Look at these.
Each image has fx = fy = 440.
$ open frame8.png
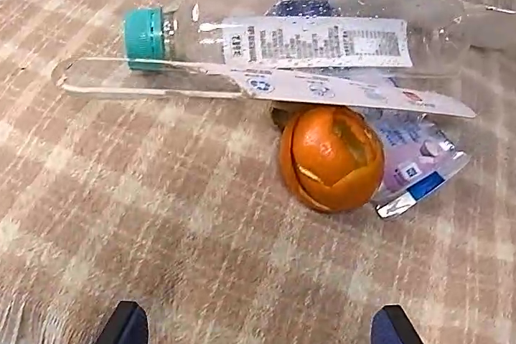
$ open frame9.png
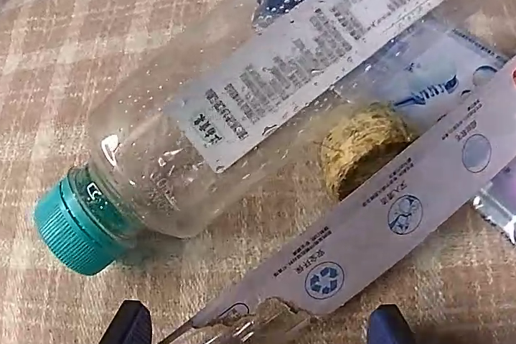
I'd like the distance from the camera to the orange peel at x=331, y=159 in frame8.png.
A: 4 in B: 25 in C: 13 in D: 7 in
D
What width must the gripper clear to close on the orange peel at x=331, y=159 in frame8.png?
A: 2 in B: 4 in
A
